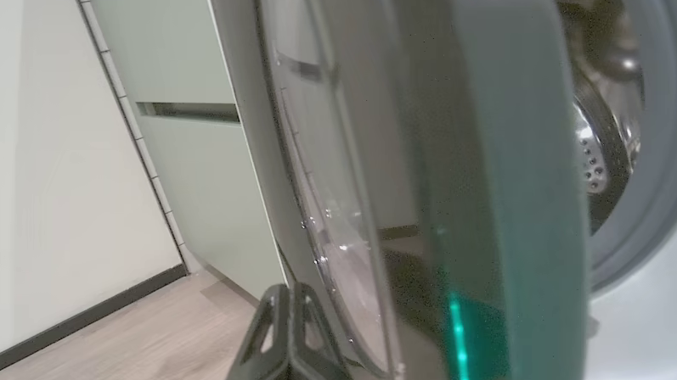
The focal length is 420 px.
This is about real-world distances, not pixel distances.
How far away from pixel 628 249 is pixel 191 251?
1063 mm

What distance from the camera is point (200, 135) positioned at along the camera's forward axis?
0.76 m

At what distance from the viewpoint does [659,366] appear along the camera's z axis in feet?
0.91

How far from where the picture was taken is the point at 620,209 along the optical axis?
0.916 ft

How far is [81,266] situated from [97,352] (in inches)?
9.70

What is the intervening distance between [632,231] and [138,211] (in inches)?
44.37

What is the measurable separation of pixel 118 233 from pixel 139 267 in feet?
0.39

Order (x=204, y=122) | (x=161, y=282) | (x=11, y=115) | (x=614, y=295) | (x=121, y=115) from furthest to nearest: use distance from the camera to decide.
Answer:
(x=161, y=282) → (x=121, y=115) → (x=11, y=115) → (x=204, y=122) → (x=614, y=295)

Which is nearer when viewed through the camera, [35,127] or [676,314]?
[676,314]

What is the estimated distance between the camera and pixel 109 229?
1082 millimetres

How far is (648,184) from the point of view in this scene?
10.40 inches

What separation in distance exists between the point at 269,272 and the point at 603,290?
54.4 centimetres

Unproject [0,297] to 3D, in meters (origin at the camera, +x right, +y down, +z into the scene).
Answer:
(-0.869, 0.265, 0.940)

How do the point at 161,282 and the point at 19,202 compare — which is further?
the point at 161,282

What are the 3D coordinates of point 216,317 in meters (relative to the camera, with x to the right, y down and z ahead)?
(-0.315, 0.329, 1.017)

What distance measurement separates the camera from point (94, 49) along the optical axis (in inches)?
40.17

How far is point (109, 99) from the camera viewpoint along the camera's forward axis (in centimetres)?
105.0

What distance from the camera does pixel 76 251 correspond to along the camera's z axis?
1.04 m

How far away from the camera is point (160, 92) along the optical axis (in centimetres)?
82.4

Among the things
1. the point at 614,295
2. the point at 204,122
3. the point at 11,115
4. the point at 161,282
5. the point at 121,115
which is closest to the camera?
the point at 614,295

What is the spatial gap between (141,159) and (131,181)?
0.07 metres

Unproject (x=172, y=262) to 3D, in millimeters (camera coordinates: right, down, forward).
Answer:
(-504, 218, 1210)

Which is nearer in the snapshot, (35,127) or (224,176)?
(224,176)
